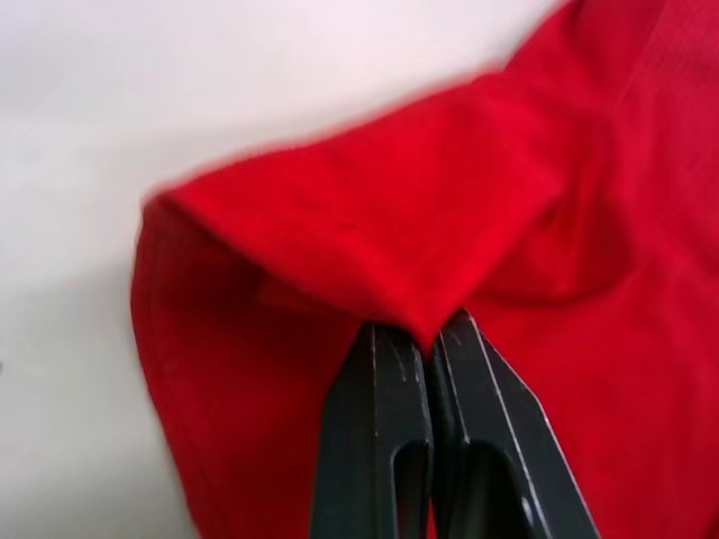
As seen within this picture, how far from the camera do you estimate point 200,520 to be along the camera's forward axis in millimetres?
90

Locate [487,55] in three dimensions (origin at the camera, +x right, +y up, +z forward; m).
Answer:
(0.045, 0.075, 0.155)

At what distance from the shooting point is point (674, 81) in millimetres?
165

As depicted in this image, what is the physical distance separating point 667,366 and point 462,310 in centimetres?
9.1

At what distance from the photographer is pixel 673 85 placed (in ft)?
0.539

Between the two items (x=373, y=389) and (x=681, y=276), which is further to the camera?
(x=681, y=276)

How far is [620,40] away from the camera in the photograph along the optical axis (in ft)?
0.539

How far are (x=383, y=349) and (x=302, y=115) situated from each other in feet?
0.263

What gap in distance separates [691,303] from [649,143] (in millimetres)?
59

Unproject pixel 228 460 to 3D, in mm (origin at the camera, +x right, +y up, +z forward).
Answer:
(-27, -40, 91)

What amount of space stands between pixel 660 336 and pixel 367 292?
0.343 feet

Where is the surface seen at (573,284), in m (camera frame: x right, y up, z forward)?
(0.060, -0.005, 0.124)

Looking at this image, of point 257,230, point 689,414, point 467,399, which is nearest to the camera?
point 467,399

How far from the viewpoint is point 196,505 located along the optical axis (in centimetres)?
9.1

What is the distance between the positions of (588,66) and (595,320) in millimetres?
99

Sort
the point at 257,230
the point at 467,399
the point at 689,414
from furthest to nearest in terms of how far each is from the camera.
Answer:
the point at 689,414, the point at 257,230, the point at 467,399

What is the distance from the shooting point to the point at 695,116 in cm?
16.2

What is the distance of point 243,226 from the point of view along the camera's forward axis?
0.089 m

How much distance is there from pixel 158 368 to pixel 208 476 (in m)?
0.025

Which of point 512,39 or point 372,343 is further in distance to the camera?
point 512,39

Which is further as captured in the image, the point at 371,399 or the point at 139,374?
the point at 139,374

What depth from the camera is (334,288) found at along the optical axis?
7.8 centimetres

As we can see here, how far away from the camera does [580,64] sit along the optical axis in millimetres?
163
